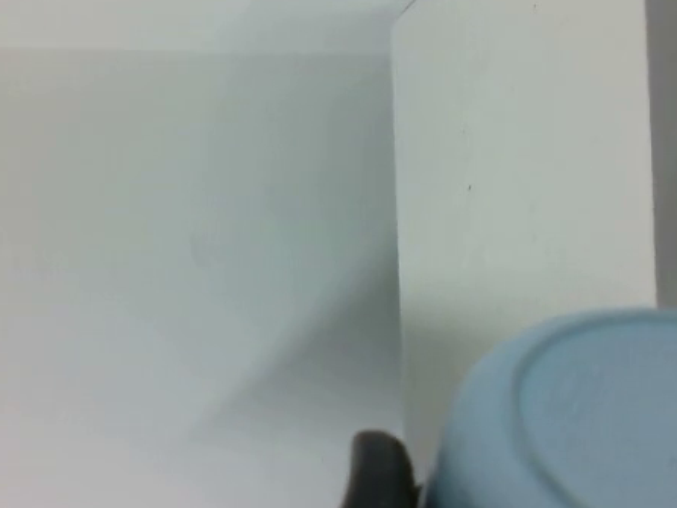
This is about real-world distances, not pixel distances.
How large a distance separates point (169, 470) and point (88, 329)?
19.0 cm

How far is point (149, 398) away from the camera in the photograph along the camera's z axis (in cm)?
105.1

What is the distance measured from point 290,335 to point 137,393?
0.198 meters

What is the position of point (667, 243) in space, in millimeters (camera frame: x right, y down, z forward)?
(229, -7, 658)

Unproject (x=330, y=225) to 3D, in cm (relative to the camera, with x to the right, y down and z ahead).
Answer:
(-1.1, -3.7, 115.7)

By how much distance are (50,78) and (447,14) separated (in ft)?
1.448

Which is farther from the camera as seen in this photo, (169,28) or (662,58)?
(169,28)

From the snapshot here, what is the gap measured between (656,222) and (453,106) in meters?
0.374

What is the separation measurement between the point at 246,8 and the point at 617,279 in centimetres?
50.4

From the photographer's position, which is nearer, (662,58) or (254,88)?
(662,58)

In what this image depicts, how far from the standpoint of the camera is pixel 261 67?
1.112m

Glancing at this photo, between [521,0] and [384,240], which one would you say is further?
[384,240]

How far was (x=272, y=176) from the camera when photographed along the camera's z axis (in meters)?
1.123

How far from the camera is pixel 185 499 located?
106.5 cm

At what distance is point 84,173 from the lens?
103.1cm

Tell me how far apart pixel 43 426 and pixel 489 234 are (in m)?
0.531

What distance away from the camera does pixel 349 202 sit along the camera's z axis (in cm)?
116.9

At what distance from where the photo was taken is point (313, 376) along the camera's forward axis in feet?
3.700

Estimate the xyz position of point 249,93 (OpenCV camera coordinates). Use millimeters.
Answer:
(-108, -196, 1109)

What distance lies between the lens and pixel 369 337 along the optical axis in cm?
117.0

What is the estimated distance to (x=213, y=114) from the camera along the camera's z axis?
3.582 ft
